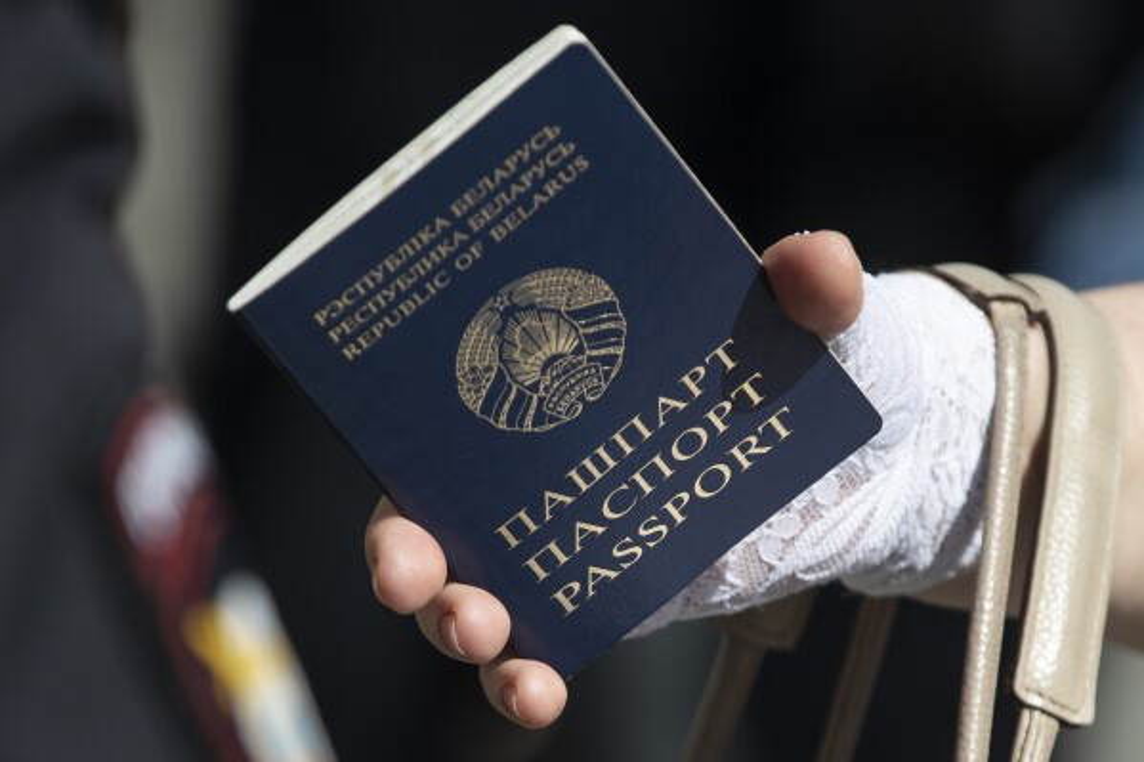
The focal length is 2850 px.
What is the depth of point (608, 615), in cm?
60.7
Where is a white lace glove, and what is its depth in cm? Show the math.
Location: (887, 476)
Opposite edges: (642, 633), (982, 316)
Apparent size = sqrt((982 - 642)**2 + (633 - 316)**2) = 465 px
Physical size ~ 10.8 cm
Distance = focal length * physical size / apparent size = 2850 * 10.8 / 465 = 66.2 cm
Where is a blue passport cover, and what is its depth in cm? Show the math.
Location: (562, 363)
Opposite edges: (402, 186), (728, 547)
Apparent size = sqrt((728 - 402)**2 + (547 - 186)**2) = 486 px
Physical size ~ 10.0 cm
Distance = focal length * physical size / apparent size = 2850 * 10.0 / 486 = 58.6 cm
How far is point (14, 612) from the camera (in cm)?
82.9
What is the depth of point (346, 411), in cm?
57.6
